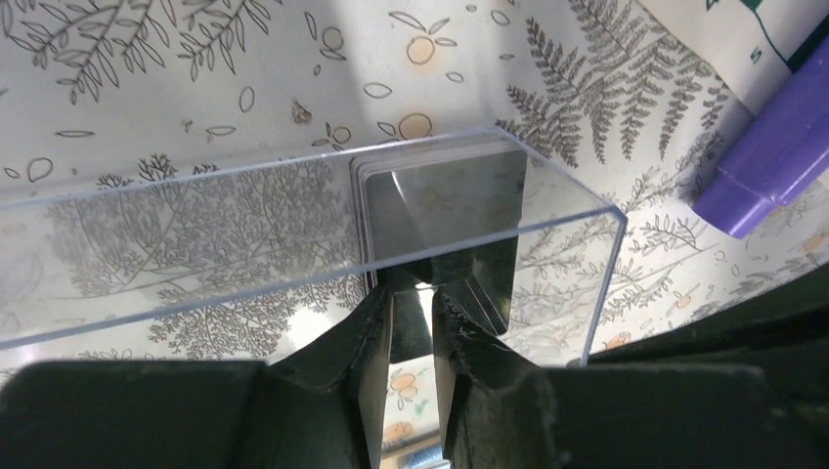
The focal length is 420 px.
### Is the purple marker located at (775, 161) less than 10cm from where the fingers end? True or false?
False

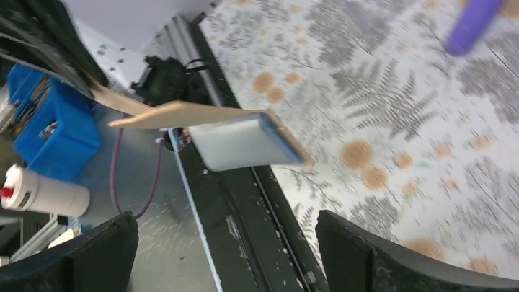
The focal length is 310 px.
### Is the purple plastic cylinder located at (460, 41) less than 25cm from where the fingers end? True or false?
False

